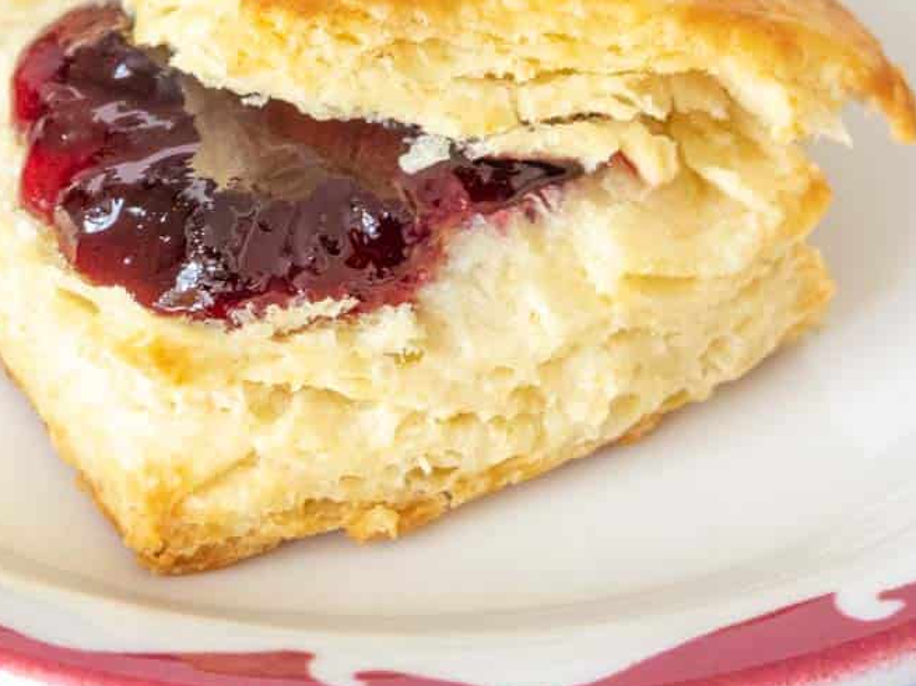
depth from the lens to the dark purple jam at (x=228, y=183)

Around 14.3 in.

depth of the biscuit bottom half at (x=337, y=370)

Around 14.0 in.

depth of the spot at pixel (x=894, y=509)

Around 14.0 in.

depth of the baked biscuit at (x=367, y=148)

Around 14.5 in.

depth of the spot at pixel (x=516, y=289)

Around 14.4 in.

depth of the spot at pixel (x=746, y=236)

Around 14.5 in.

